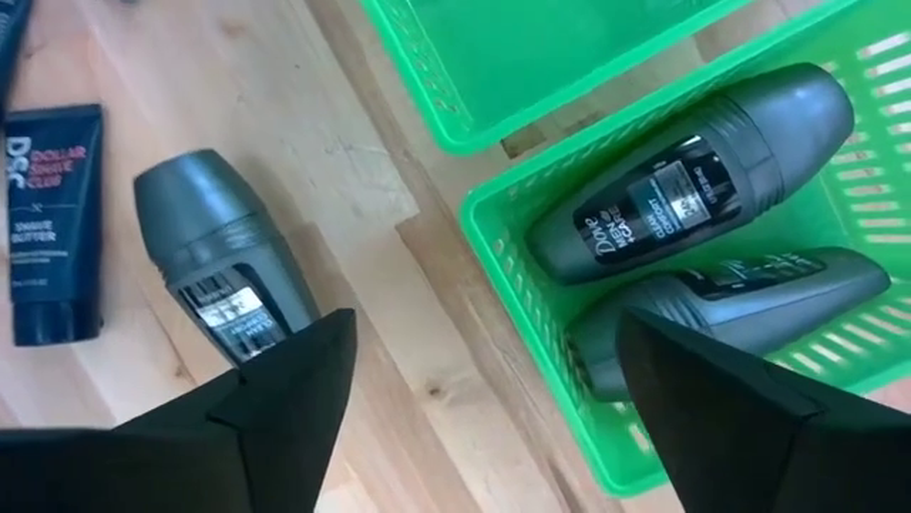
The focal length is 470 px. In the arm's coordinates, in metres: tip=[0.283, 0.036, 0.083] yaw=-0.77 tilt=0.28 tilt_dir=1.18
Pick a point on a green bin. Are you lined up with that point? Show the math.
Green bin: at (849, 211)
Where the gripper would land: (499, 305)
Gap right in the picture ~ 0.131 m
Gap up in the picture ~ 0.029 m
Picture right, in the arm's axes = (cos(yaw), sin(yaw)) = (cos(-0.77), sin(-0.77)) = (0.718, -0.696)
Picture up, in the arm's axes = (-sin(yaw), cos(yaw)) = (0.696, 0.718)
Move = gap right * picture right + gap up * picture up = 0.131 * (0.718, -0.696) + 0.029 * (0.696, 0.718) = (0.114, -0.070) m
Target = tip + move = (0.283, 0.036) + (0.114, -0.070) = (0.397, -0.034) m
Distance to move = sqrt(0.114**2 + (-0.070)**2) = 0.134 m
Lined up (within 0.02 m)? 0.134 >= 0.02, so no
